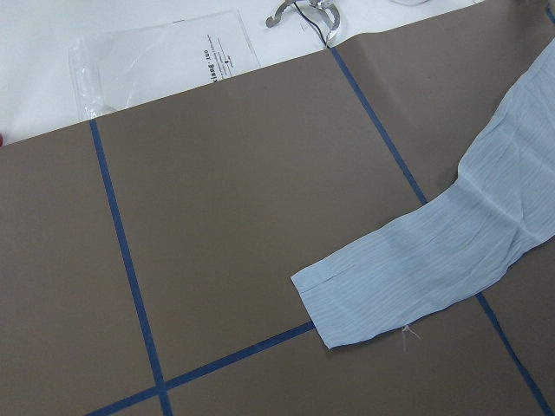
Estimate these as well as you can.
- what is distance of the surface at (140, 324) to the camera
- 0.494 meters
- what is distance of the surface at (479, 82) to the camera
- 0.649 meters
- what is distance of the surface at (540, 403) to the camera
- 0.462 meters
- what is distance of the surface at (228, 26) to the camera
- 0.830 meters
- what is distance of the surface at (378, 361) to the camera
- 0.479 meters
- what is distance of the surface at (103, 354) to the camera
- 0.479 meters
